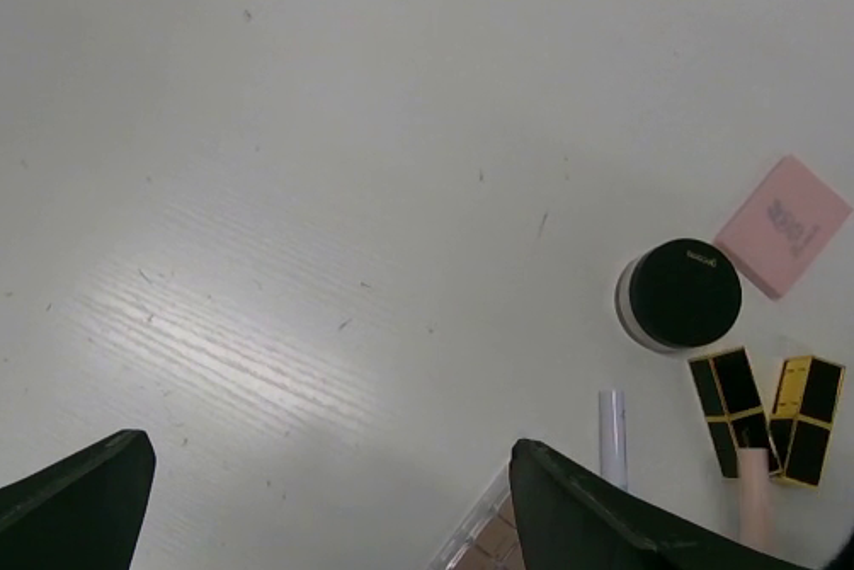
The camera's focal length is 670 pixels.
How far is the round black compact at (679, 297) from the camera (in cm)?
35.9
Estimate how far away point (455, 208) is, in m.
0.39
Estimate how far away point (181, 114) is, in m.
0.39
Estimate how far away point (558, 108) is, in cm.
40.3
